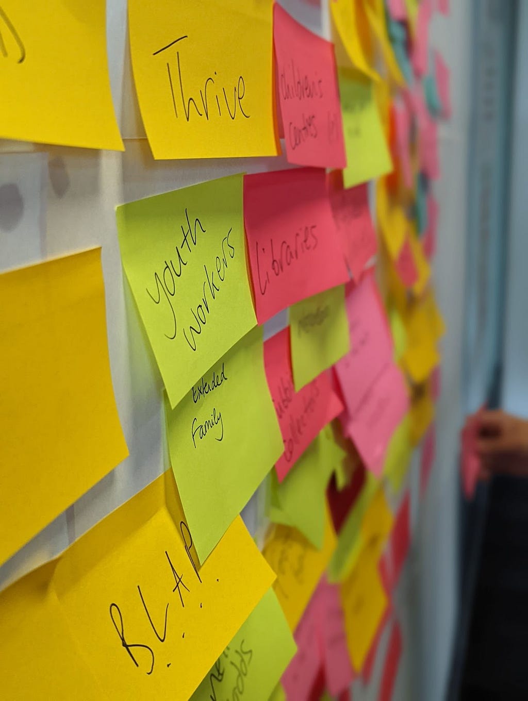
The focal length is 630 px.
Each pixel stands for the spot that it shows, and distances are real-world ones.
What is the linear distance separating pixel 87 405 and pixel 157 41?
144 mm

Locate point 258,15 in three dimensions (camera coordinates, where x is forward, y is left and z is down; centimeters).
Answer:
(33, 0, -17)

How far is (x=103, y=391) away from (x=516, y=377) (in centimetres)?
224

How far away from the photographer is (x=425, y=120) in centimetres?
81

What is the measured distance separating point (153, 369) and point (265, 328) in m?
0.12

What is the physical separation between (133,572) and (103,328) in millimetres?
106

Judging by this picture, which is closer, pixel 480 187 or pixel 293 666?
pixel 293 666

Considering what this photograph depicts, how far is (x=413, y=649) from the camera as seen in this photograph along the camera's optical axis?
1009 millimetres

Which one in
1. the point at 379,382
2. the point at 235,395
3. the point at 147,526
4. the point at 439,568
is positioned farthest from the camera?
the point at 439,568

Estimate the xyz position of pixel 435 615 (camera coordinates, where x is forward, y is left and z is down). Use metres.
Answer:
(1.21, -0.33, 0.51)

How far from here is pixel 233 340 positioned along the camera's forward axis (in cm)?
32

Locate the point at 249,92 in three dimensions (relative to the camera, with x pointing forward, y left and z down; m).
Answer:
(0.32, 0.01, -0.13)

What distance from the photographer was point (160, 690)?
0.90ft

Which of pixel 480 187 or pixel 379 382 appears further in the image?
pixel 480 187

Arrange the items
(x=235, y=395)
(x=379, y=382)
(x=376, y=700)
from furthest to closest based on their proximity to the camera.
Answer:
1. (x=376, y=700)
2. (x=379, y=382)
3. (x=235, y=395)

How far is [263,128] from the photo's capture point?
1.10 ft

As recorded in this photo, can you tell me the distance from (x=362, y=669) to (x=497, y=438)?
2.55 ft

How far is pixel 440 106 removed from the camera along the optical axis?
0.91 meters

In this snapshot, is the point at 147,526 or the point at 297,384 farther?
the point at 297,384

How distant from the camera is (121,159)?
245mm

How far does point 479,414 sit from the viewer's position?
142 cm

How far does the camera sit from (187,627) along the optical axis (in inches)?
11.7

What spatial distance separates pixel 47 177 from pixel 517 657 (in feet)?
5.97
